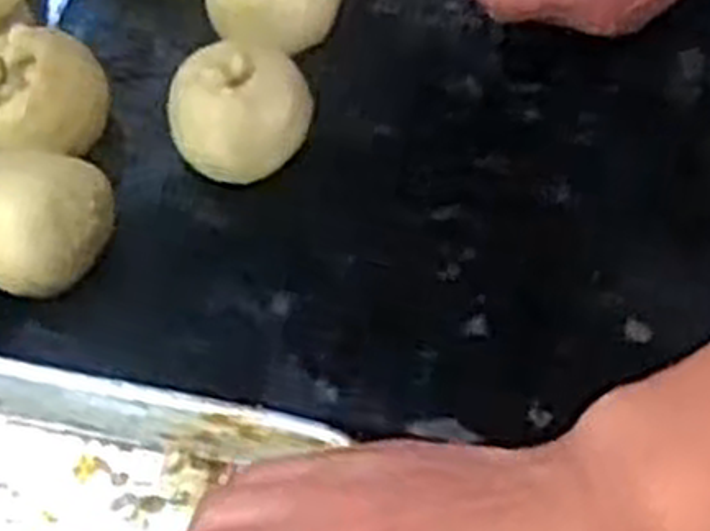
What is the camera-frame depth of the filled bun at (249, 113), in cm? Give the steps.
Opposite edges: (166, 113), (313, 113)
True size across the line of sight ≈ 7.8 cm
Size in the image = 313 − 166 = 147 px
Focal length ≈ 1290 px
Distance from the camera = focal length × true size ÷ size in the image = 1290 × 7.8 ÷ 147 = 68.4 cm
